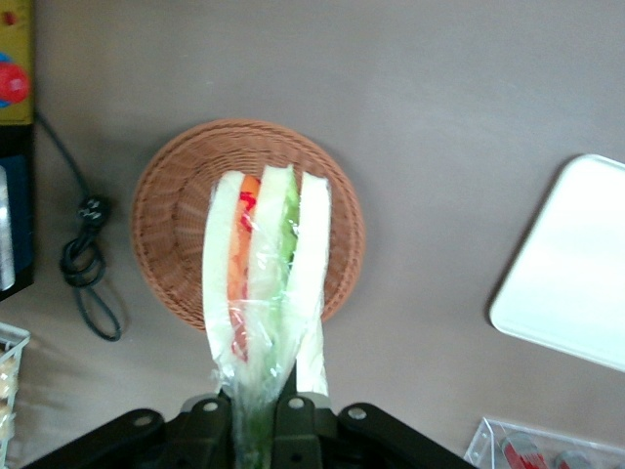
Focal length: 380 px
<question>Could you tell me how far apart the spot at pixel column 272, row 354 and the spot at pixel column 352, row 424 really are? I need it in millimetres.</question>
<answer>42 mm</answer>
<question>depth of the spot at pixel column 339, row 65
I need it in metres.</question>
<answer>0.461 m</answer>
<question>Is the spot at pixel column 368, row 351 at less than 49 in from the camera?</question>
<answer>Yes</answer>
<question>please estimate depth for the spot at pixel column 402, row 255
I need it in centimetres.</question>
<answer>53.0 cm</answer>
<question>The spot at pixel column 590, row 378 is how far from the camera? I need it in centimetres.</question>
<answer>57.7 cm</answer>
